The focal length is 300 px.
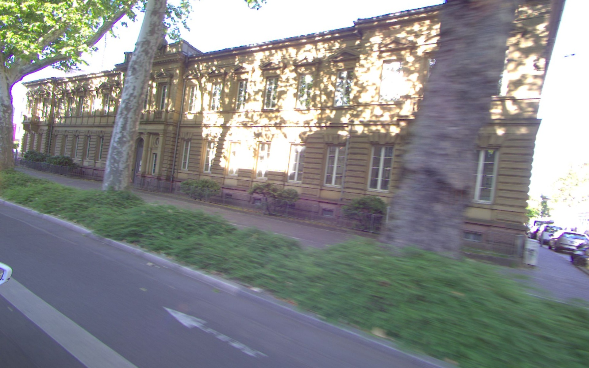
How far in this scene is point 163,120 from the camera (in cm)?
2347

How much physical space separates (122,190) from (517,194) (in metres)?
14.5

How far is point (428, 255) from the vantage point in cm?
424

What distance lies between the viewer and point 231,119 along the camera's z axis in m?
21.0

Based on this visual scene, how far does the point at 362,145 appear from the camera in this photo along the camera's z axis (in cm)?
1553

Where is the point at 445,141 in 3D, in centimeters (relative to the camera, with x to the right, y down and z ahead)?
(210, -68, 426)

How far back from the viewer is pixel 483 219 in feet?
42.0

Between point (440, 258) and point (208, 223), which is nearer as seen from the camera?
point (440, 258)

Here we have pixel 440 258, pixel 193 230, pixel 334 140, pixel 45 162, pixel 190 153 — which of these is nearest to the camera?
pixel 440 258

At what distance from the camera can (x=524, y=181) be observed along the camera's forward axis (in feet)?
39.3

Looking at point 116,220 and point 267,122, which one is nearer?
point 116,220

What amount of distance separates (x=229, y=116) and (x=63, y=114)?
84.0 ft

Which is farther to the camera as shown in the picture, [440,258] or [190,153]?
[190,153]

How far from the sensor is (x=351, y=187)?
15.7 meters

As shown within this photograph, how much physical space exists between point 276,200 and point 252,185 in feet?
14.0

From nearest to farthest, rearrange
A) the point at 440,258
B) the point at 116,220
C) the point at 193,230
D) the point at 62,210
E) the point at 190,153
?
the point at 440,258 → the point at 193,230 → the point at 116,220 → the point at 62,210 → the point at 190,153

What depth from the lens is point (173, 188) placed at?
77.1 feet

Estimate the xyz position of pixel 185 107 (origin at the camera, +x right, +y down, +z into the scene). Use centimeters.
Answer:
(-862, -635, 2364)

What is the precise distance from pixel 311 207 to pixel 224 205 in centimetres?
606

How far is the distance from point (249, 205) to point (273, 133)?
468cm

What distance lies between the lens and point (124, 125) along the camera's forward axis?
31.2 feet

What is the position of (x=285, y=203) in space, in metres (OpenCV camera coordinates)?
(-0.55, 0.58, 15.81)

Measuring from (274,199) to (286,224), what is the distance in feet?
8.84
